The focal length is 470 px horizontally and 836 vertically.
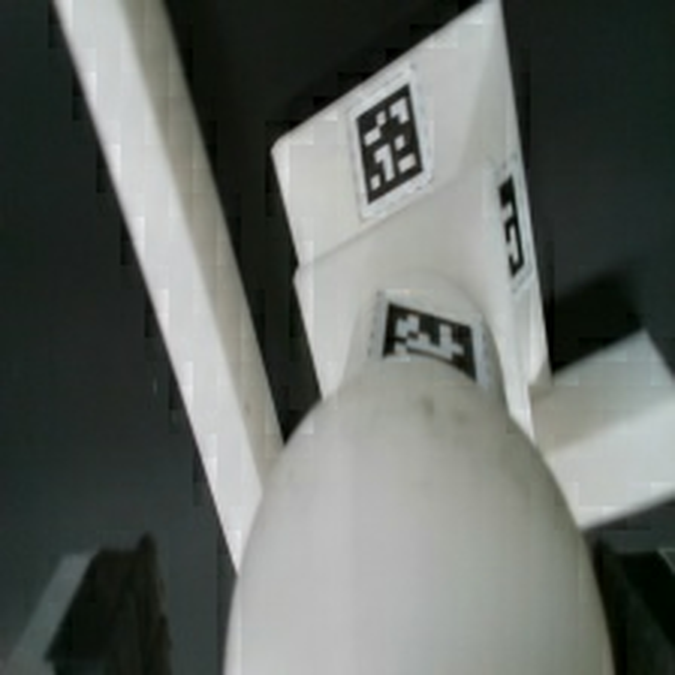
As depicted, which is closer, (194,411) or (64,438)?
(194,411)

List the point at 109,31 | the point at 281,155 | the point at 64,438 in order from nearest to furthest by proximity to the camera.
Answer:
1. the point at 109,31
2. the point at 281,155
3. the point at 64,438

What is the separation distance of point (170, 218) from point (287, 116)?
0.050 meters

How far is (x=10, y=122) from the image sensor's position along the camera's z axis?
198 mm

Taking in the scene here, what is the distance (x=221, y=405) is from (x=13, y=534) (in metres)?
0.151

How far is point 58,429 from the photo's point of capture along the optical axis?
0.761 feet

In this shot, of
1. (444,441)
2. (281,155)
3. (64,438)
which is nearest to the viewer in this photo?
(444,441)

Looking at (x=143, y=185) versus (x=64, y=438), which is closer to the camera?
(x=143, y=185)

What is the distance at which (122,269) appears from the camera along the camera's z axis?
0.209 m

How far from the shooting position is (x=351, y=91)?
0.179 meters

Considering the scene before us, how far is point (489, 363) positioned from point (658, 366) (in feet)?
0.319

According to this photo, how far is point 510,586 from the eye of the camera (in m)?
0.068

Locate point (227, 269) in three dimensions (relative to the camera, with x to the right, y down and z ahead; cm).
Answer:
(-4.6, -1.4, 19.1)

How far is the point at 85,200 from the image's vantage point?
203 mm

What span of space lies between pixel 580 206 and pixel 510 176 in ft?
0.107

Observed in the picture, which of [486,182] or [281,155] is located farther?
[281,155]

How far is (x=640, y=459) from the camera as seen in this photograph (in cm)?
16.6

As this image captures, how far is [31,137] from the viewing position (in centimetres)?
19.9

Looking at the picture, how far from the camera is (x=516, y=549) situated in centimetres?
7.1

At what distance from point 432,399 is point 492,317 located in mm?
53

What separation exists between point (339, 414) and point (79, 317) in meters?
0.178

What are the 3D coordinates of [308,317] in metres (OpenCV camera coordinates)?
(-0.009, -0.002, 0.133)

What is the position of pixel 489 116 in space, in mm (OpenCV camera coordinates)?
(50, -42, 163)
